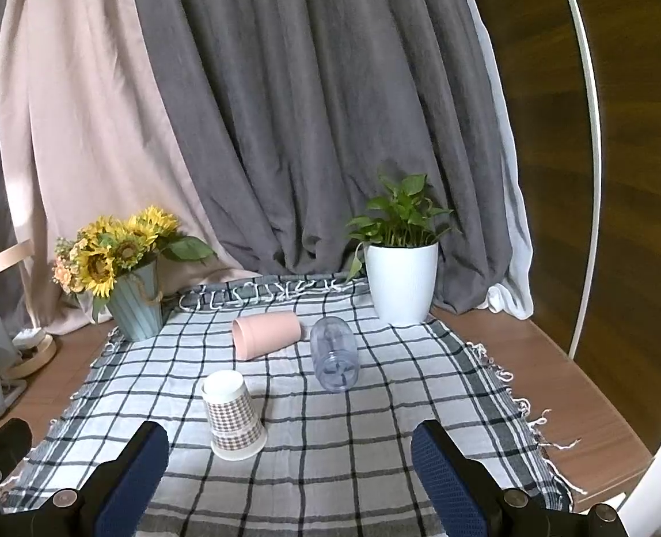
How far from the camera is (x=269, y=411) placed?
450 mm

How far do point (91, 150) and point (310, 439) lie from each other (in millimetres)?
769

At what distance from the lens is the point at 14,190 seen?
625 millimetres

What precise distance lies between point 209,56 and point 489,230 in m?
0.656

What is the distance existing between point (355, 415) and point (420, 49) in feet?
2.097

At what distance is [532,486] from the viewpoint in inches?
11.20

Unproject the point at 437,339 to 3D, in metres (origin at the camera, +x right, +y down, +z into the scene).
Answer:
(0.189, 0.119, 0.594)

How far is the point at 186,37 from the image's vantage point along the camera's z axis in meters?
0.576

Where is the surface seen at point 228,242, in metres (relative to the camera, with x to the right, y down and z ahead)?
(-0.247, -0.067, 0.842)

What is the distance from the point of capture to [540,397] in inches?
16.79

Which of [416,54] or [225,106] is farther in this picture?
[225,106]

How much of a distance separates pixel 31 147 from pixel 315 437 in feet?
3.066

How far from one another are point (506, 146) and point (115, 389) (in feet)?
2.814

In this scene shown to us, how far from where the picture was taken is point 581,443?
12.99 inches

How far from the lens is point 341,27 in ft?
2.047

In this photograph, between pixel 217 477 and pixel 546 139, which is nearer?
pixel 217 477

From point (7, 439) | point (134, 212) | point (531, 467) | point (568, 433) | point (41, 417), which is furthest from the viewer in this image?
point (134, 212)

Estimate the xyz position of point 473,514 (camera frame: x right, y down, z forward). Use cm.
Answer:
(3.7, 5.7, 6.6)

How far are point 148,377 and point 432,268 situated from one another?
0.545 metres

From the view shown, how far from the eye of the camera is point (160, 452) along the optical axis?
9.5 centimetres

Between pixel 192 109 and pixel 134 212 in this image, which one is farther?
pixel 134 212

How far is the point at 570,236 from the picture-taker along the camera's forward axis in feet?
1.632

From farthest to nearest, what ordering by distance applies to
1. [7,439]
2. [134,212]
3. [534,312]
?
[134,212]
[534,312]
[7,439]
